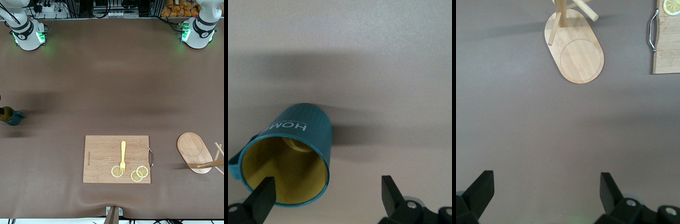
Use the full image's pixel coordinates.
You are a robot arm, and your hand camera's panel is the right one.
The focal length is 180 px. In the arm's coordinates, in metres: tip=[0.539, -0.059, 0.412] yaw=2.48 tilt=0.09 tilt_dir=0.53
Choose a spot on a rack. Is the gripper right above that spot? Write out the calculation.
Rack: pixel (580, 52)
Where the gripper would land: (559, 111)
Gap right in the image ≈ 0.066 m
Gap up in the image ≈ 0.177 m
Image right, in the arm's axes = (cos(yaw), sin(yaw)) = (cos(2.48), sin(2.48)) = (-0.789, 0.614)
Image up, in the arm's axes = (-sin(yaw), cos(yaw)) = (-0.614, -0.789)
Move = gap right × image right + gap up × image up = 0.066 × (-0.789, 0.614) + 0.177 × (-0.614, -0.789) = (-0.161, -0.099) m
Target = tip + move = (0.539, -0.059) + (-0.161, -0.099) = (0.378, -0.158) m
Length of the move = √((-0.161)² + (-0.099)²) = 0.189 m
Lined up (within 0.02 m)? 0.189 ≥ 0.02, so no
